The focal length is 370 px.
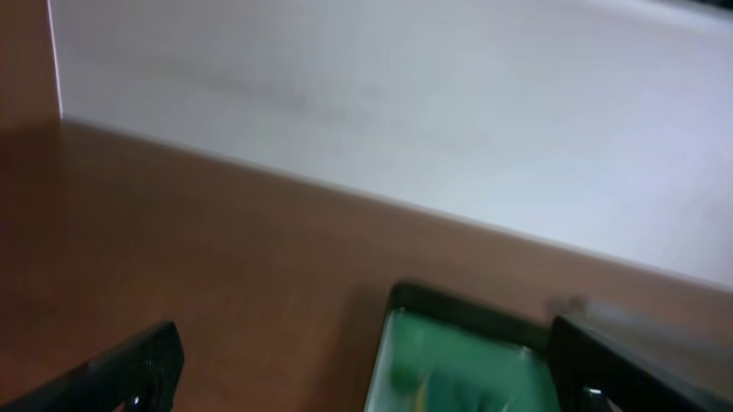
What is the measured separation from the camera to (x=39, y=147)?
538 millimetres

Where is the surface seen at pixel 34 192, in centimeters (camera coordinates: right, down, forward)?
(-39.6, -1.7, 43.7)

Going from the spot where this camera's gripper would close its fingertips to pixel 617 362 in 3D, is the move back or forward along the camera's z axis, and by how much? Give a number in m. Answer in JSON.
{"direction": "back", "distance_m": 0.026}

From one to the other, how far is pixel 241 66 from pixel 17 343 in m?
0.461

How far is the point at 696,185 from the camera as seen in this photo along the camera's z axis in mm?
589

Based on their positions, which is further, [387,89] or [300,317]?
[387,89]

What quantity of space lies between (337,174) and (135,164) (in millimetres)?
312

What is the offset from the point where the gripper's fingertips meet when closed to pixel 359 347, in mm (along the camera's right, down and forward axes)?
(-8, 96, 249)

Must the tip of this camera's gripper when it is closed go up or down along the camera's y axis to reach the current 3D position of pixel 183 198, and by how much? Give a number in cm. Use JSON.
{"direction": "up", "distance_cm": 4.5}

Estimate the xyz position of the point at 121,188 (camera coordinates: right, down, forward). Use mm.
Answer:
(-329, -25, 492)

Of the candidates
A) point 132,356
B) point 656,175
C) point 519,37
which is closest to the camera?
point 132,356

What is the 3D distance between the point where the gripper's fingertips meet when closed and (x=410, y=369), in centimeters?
25.9

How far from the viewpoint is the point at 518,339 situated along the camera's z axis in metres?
0.376

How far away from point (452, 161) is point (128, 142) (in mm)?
548

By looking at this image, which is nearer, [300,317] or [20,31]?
[300,317]

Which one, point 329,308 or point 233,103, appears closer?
point 329,308

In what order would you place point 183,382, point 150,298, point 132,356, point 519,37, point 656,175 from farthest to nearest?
point 656,175
point 519,37
point 150,298
point 183,382
point 132,356

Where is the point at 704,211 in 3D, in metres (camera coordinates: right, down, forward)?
(0.552, 0.007, 0.604)

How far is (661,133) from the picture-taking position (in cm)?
56.4

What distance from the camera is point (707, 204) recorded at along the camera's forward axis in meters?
0.599

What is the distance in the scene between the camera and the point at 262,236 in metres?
0.469

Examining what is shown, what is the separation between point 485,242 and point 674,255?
34.7 cm

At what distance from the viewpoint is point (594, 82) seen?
1.791ft

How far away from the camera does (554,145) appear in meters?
0.589

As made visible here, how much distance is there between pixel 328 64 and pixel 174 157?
0.970ft

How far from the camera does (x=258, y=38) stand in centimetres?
57.3

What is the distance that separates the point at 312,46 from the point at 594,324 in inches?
21.77
